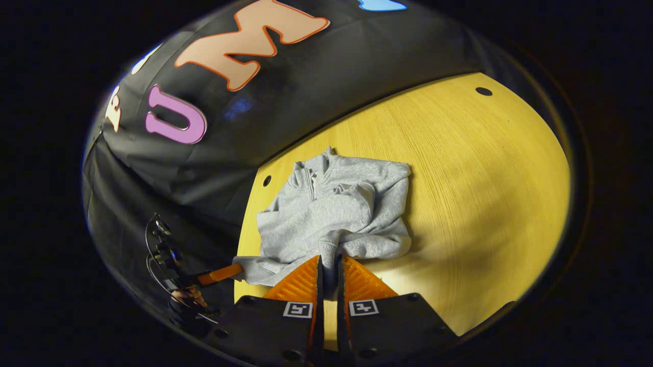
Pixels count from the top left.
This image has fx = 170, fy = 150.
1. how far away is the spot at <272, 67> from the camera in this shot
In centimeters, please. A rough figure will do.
About 29 cm.
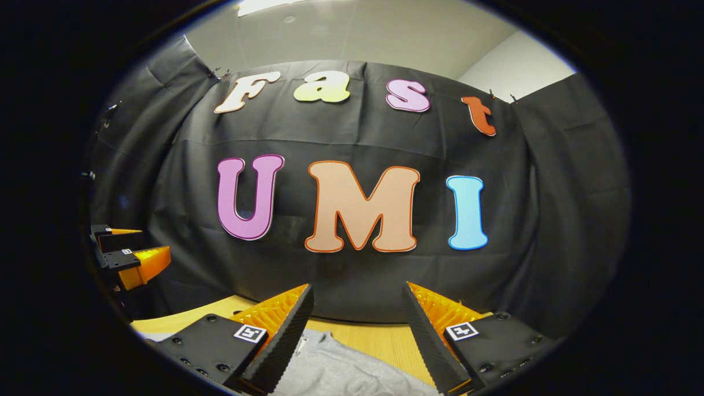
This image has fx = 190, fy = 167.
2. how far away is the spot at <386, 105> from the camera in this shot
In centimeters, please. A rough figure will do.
About 70 cm.
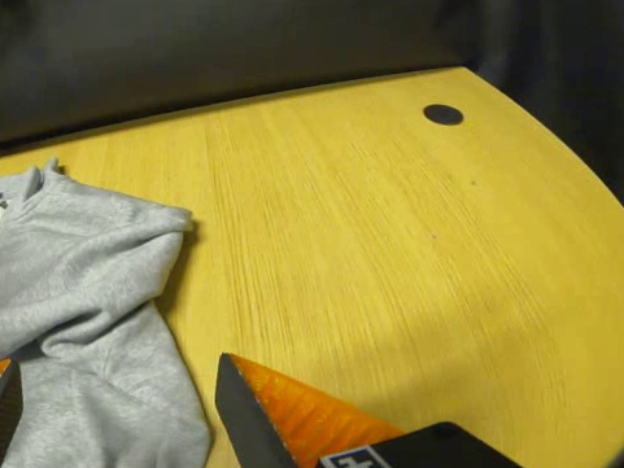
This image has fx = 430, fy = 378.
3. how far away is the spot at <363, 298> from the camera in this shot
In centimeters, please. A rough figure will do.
About 34 cm.
